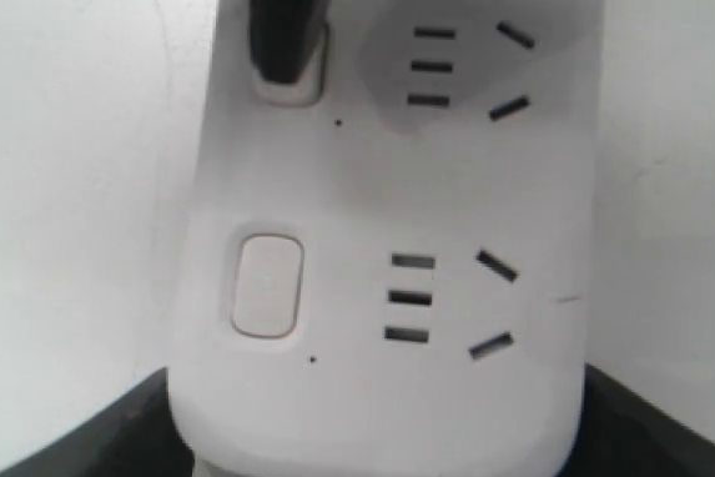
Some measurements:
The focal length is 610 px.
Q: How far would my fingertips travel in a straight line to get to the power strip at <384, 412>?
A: approximately 24 mm
